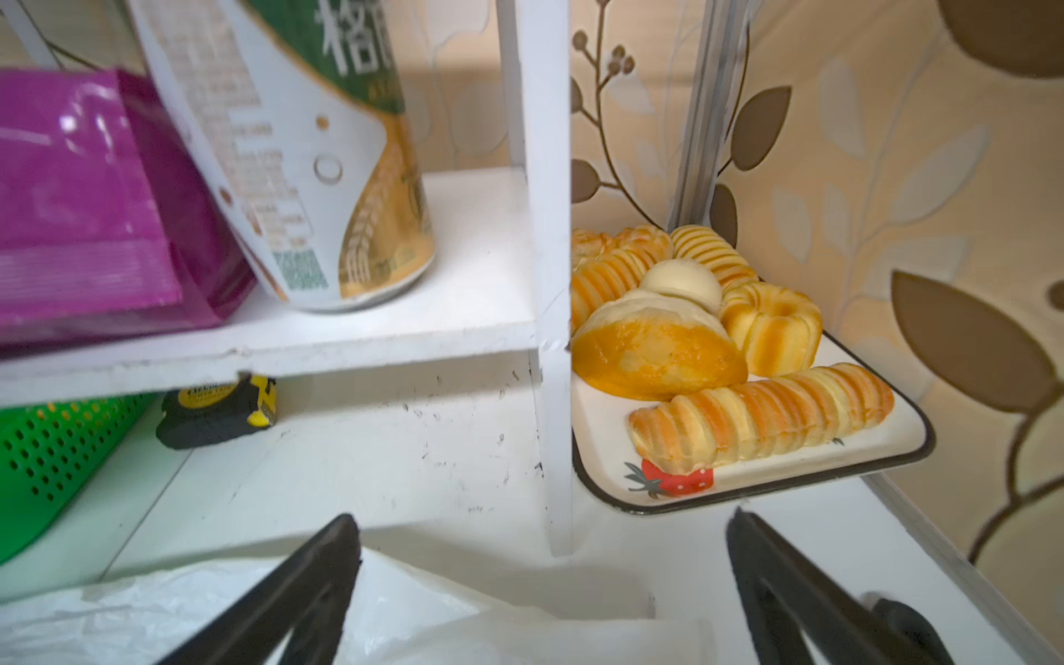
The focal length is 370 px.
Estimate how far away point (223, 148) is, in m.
0.10
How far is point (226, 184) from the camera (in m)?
0.11
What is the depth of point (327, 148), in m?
0.10
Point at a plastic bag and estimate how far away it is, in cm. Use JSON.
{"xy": [119, 252], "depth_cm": 10.5}
